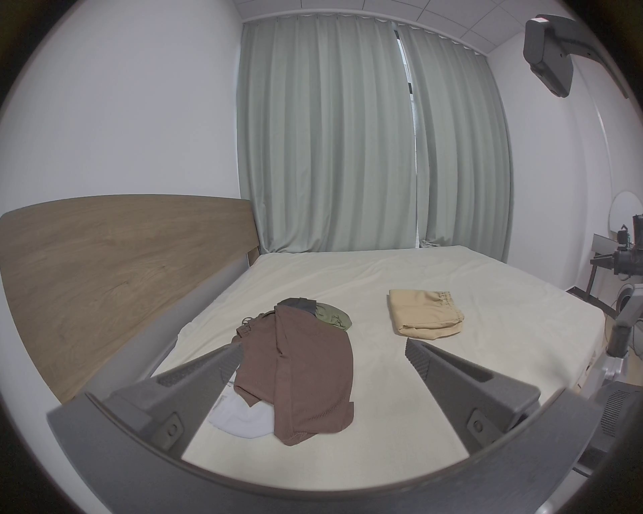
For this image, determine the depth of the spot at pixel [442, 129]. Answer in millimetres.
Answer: 1148 millimetres
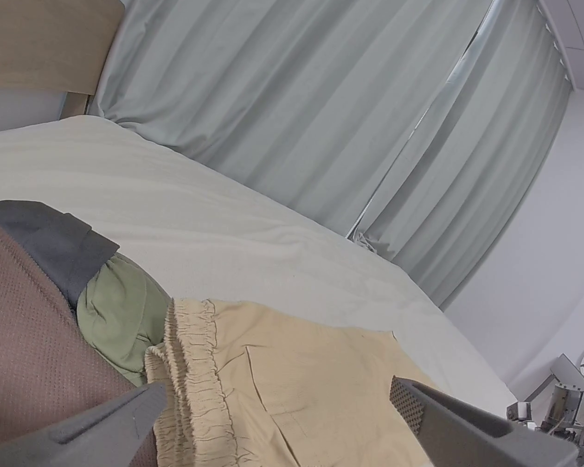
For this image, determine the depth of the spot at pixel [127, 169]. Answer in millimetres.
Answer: 476 millimetres
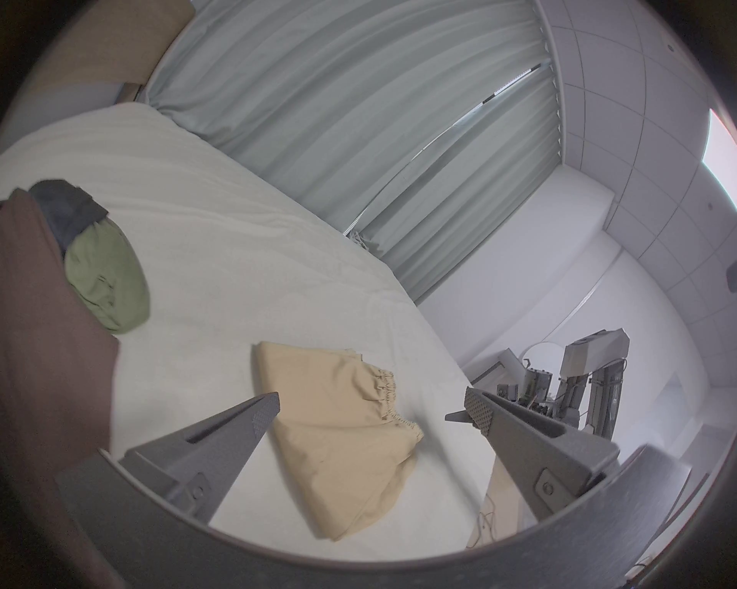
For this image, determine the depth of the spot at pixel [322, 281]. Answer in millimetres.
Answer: 570 millimetres
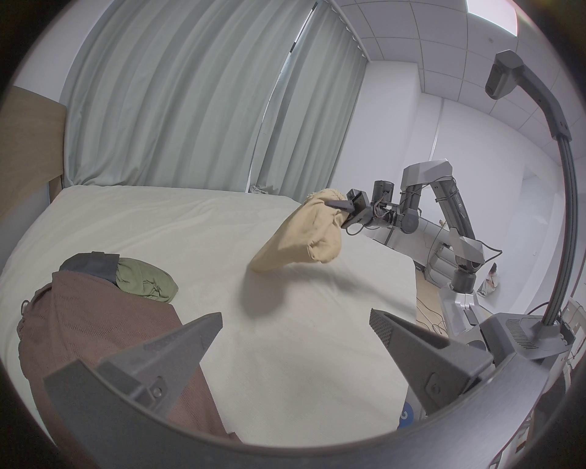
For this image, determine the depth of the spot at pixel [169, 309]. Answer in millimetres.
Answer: 221 millimetres
